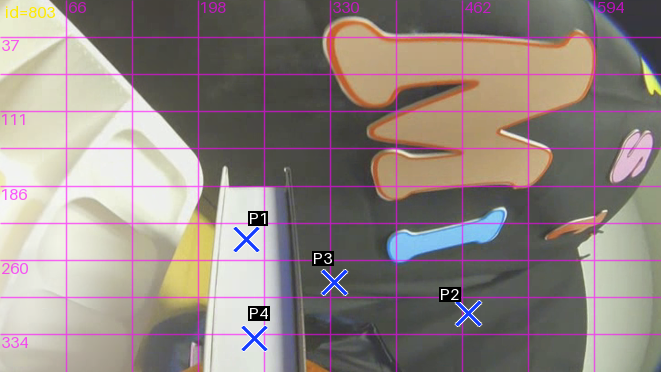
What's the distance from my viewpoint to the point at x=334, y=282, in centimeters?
63.4
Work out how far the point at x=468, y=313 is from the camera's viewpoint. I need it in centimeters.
82.7
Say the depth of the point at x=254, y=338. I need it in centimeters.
9.2
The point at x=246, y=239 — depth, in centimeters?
12.5
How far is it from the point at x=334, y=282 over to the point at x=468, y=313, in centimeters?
55.1
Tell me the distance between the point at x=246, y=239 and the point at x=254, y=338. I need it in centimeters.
5.1
